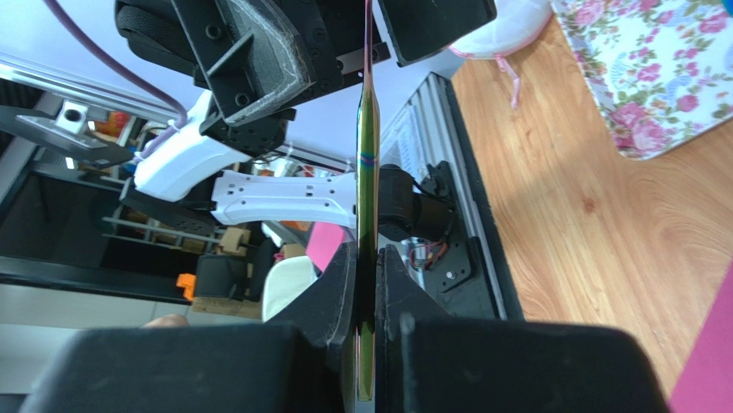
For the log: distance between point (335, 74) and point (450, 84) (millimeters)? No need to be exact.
Approx. 524 mm.
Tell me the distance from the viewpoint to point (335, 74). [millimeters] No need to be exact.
Approx. 192 mm.
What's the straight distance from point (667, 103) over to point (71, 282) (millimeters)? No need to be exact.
Approx. 4490 mm.
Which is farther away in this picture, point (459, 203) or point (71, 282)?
Point (71, 282).
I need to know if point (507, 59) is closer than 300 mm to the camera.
No.
